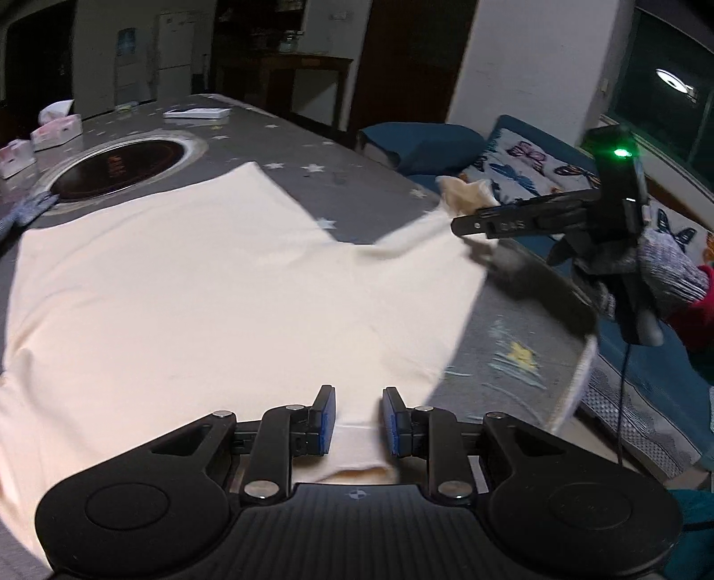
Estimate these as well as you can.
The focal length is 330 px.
delta depth the surface at (541, 216) vs the surface at (444, 487)?
=> 13.9 centimeters
delta depth the surface at (506, 126) vs the surface at (343, 293)?
=> 113.2 centimeters
delta depth the surface at (293, 273) vs the surface at (95, 415)?
=> 10.5 centimeters
i need the depth for the surface at (299, 350)
=> 18.5 centimeters
I need the actual distance from the surface at (444, 487) to the surface at (293, 273), not the on-screen one.
=> 19.3 centimeters
